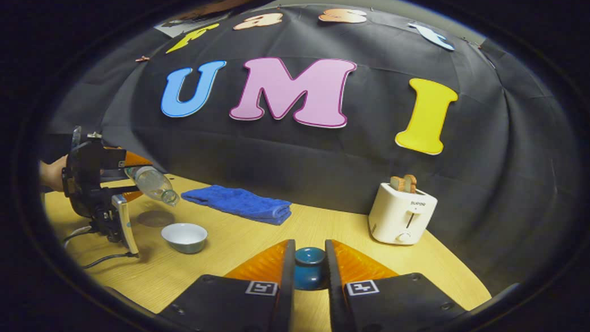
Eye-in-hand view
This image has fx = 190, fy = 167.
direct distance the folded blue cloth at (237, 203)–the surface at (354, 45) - 734 millimeters
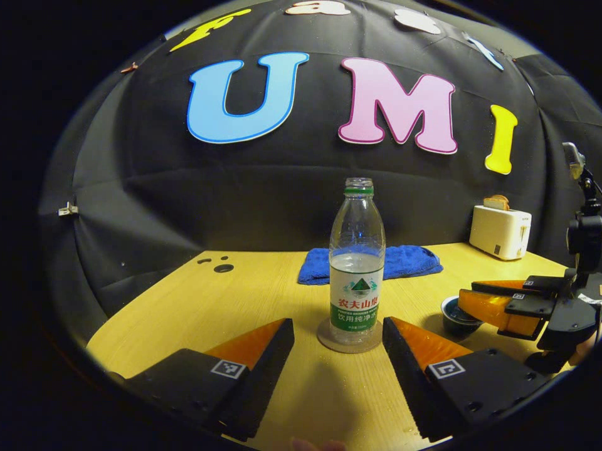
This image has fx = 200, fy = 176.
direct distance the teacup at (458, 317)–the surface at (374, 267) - 147 millimeters
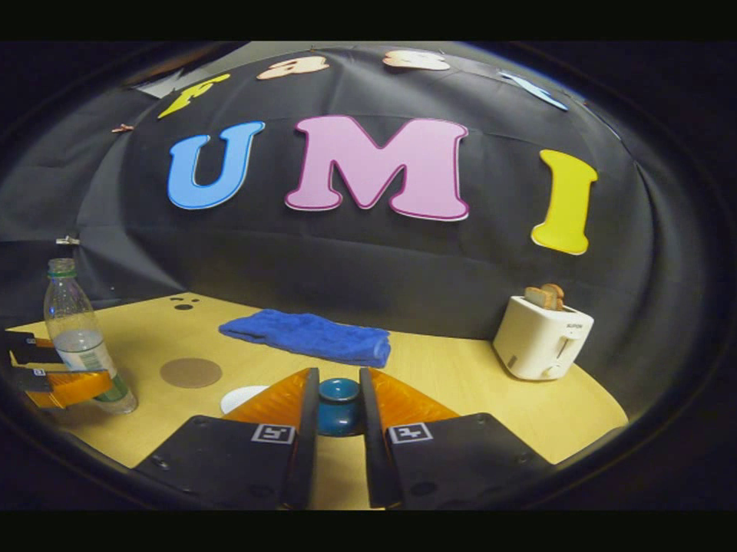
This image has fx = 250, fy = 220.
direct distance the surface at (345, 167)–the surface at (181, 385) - 558 millimeters
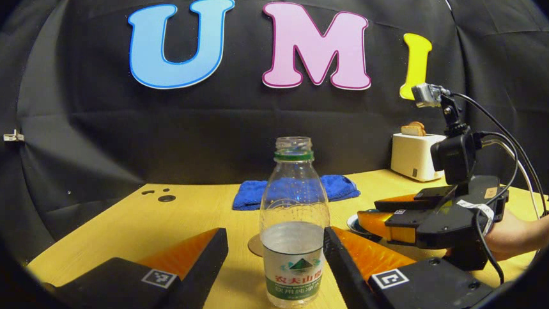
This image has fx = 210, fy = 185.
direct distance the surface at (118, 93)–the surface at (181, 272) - 611 millimeters
